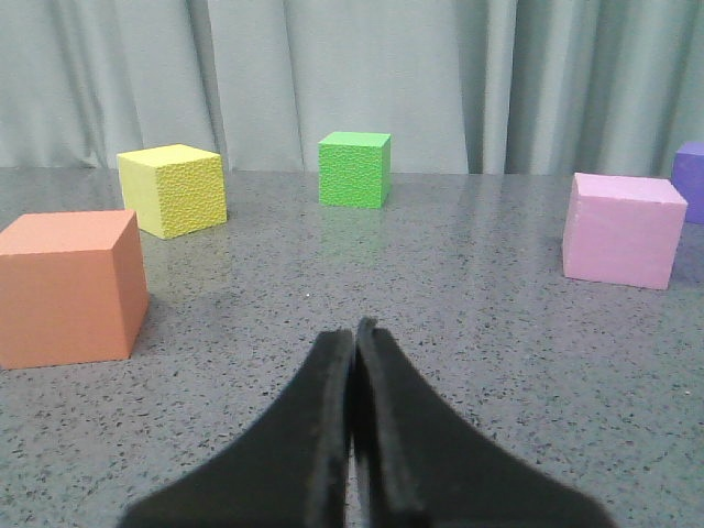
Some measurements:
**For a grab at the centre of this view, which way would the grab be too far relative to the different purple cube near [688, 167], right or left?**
left

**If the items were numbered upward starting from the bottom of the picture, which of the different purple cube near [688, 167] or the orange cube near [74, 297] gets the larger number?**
the different purple cube

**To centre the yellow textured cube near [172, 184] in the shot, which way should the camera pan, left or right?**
left

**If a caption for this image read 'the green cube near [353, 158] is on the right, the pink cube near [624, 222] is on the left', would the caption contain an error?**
yes

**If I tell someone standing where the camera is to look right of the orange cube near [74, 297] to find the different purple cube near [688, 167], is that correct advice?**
yes

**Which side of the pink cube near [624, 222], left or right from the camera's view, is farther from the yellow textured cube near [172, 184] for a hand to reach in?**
right

